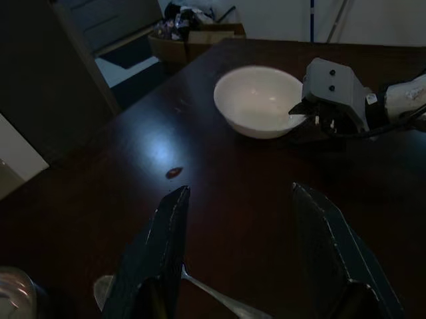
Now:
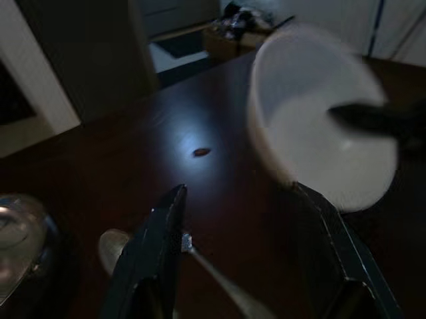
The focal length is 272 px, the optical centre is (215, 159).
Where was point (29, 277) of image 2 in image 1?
out of view
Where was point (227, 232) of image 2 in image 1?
[218, 247]
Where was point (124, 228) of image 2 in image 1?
[116, 267]
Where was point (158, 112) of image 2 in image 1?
[123, 138]
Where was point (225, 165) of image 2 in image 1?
[201, 180]
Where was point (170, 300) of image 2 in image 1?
on the gripper
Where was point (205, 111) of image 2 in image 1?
[169, 128]
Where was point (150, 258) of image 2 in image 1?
on the gripper
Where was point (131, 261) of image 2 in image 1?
on the gripper
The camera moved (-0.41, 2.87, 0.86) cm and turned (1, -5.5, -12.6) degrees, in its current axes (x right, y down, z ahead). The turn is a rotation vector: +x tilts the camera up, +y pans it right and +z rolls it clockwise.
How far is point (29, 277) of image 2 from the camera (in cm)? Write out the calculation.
In image 1: out of view, so can't triangulate
Depth by eye: about 22.0 cm
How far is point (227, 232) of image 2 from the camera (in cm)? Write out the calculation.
In image 1: (218, 247)
Lens distortion: small
With the camera's turn undone = (218, 247) rotated by (-1, 5.5, 12.6) degrees = (224, 254)
Parallax in y = 254 - 232 = 22 px
Pixels from centre = 254 - 159 = 95 px
Depth = (focal length * move down - pixels from centre * move ahead) / parallax = (272 * 2.87 - 95 * 0.86) / 22 = (780.64 - 81.7) / 22 = 698.94 / 22 = 31.8 cm
